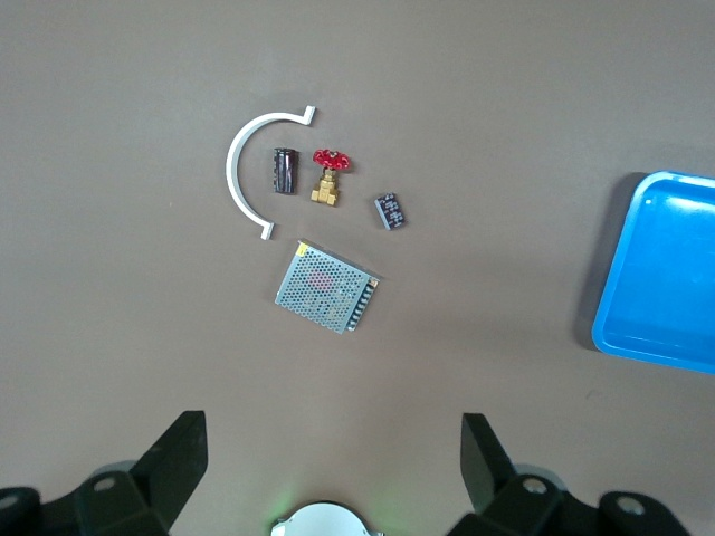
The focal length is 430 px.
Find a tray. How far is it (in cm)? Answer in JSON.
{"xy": [656, 309], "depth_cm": 63.2}
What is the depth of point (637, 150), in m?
0.594
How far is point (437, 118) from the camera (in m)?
0.605
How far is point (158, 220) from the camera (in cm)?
65.9
